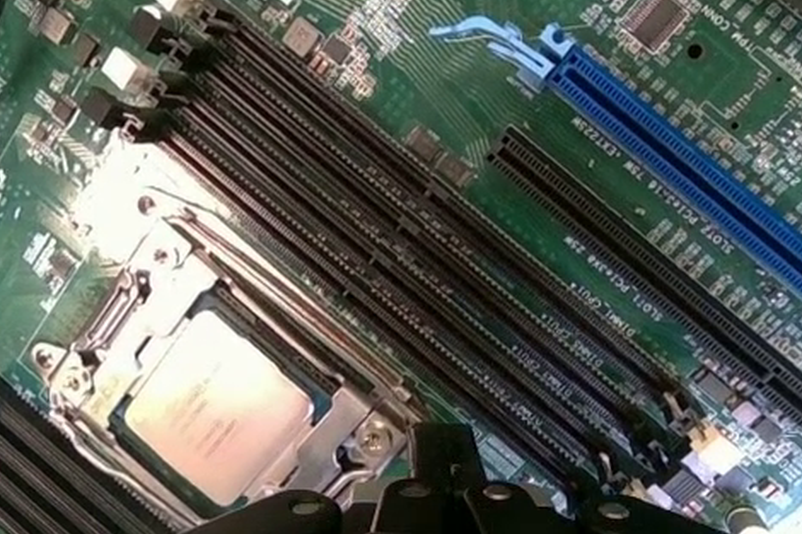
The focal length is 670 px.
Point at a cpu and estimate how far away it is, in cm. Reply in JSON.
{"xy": [212, 410], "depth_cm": 17.0}
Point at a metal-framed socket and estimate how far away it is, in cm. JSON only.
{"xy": [118, 302], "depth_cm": 17.3}
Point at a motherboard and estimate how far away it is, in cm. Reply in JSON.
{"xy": [403, 43], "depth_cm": 14.9}
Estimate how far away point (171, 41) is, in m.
0.147
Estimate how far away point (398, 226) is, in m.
0.154
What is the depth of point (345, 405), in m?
0.164
